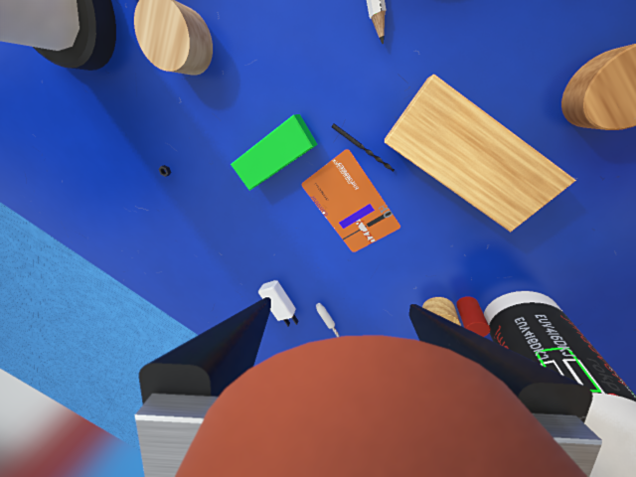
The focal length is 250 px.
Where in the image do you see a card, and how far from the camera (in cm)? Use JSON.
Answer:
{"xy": [350, 202], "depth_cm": 22.6}

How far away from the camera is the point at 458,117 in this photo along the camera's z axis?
15.7 centimetres

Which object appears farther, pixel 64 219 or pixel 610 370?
pixel 64 219

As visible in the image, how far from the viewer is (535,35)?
15.1cm

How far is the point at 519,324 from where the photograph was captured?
0.670ft

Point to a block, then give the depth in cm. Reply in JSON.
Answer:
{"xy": [475, 155], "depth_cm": 16.5}

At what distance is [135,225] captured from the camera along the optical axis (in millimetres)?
306

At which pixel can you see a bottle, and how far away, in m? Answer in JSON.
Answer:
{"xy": [576, 360], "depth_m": 0.166}

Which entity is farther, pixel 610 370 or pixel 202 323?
pixel 202 323

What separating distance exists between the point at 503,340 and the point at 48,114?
0.496 meters

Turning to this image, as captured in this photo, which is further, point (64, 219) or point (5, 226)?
point (5, 226)

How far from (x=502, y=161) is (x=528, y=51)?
0.223 feet

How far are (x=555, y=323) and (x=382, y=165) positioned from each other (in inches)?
7.24

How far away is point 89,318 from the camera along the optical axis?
5.994 feet

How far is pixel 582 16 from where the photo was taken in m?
0.143

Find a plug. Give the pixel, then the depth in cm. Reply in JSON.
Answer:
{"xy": [326, 318], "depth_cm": 29.1}

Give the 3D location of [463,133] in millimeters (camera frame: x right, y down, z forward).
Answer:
(95, -68, 161)

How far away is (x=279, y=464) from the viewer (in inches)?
0.93

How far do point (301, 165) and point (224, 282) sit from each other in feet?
0.615

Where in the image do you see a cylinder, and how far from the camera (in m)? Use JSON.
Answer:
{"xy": [442, 308], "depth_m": 0.237}

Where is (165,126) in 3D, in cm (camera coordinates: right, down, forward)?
(-14.6, -10.7, 23.6)

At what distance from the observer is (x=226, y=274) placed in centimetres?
30.9
